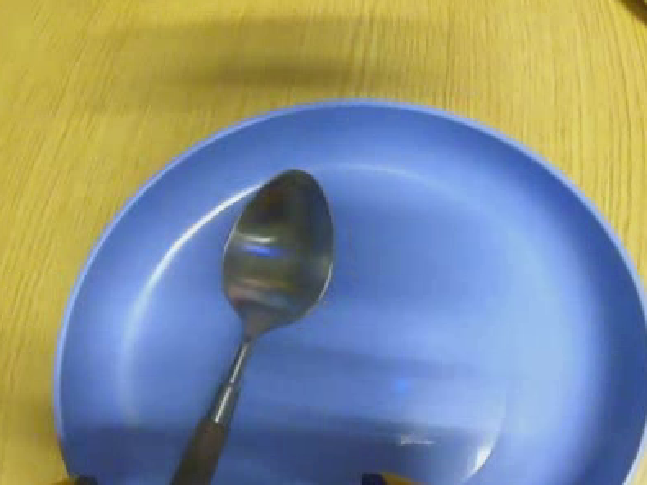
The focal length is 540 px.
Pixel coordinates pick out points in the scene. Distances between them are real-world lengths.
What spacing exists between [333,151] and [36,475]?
0.619 feet

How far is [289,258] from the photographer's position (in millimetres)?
180

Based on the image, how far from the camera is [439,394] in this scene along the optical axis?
0.169m

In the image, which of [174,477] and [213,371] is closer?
[174,477]

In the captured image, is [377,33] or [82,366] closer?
[82,366]

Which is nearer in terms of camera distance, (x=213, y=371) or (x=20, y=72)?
(x=213, y=371)

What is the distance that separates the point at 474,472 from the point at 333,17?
222 mm

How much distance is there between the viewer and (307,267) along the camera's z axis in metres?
0.180

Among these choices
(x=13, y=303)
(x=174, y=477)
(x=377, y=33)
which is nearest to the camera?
(x=174, y=477)

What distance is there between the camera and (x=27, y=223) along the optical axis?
21.3 cm

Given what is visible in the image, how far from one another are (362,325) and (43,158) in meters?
0.169

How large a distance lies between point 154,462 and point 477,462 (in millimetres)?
112

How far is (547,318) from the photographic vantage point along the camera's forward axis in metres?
0.171

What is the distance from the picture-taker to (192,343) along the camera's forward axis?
18.1cm

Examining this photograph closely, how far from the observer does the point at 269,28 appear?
0.232m

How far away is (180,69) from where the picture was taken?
0.231m

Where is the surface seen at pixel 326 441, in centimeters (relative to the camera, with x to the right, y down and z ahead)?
(0.3, 7.5, 16.8)

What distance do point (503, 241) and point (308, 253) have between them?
0.068 m

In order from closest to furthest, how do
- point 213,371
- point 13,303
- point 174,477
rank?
point 174,477 → point 213,371 → point 13,303

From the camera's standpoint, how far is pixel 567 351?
0.546ft

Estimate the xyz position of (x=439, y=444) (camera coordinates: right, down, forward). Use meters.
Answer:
(0.041, 0.075, 0.163)

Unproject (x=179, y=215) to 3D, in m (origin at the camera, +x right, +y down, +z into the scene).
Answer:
(-0.051, -0.012, 0.188)

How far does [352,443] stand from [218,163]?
0.120 metres
